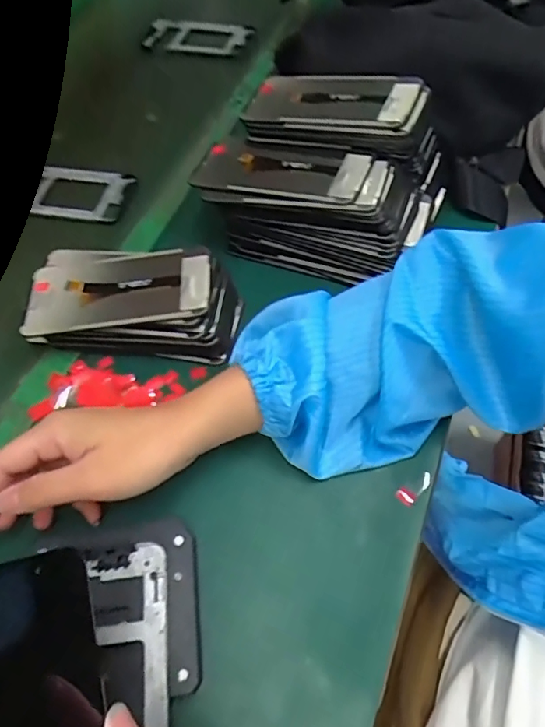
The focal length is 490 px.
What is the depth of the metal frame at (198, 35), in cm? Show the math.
Edge pixels: (146, 34), (247, 43)
True size: about 14.0 cm
Size in the image = sqrt((247 - 146)^2 + (43 - 34)^2) = 101 px
Depth = focal length * true size / size in the image = 490 * 14.0 / 101 = 67.9 cm
